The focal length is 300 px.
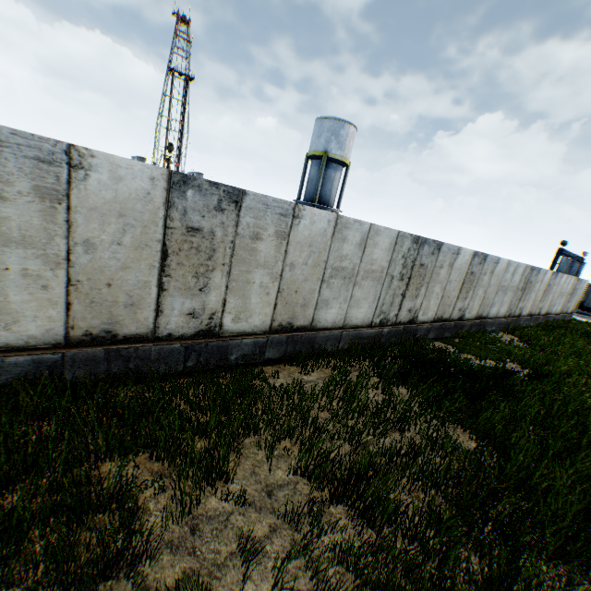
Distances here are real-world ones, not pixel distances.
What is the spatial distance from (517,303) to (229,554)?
727 inches

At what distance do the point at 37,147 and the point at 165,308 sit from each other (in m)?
2.77

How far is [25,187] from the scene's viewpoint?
3738 millimetres

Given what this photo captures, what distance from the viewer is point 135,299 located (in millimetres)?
4918

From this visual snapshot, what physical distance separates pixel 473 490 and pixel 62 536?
4952mm

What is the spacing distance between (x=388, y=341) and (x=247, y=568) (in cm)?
786

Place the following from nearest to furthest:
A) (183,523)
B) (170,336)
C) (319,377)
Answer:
(183,523) < (170,336) < (319,377)

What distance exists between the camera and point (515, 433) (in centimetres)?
564

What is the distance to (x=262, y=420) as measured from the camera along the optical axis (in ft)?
16.7

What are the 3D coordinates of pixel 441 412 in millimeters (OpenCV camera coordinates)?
(3140, 2506, 6340)

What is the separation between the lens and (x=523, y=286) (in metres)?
15.8

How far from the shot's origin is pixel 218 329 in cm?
601

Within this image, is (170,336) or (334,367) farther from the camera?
(334,367)

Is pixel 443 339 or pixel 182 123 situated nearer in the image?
pixel 443 339

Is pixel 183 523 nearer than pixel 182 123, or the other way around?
pixel 183 523

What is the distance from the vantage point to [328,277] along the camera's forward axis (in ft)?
24.0

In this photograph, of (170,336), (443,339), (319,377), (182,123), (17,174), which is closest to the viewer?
(17,174)

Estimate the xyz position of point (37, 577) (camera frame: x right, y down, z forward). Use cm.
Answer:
(-230, 252, 263)

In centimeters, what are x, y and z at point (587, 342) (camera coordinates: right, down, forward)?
(1698, 271, 1717)

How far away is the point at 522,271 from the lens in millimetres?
14938

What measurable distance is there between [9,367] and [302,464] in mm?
4472

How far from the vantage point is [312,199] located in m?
28.8

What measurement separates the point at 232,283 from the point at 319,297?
94.3 inches
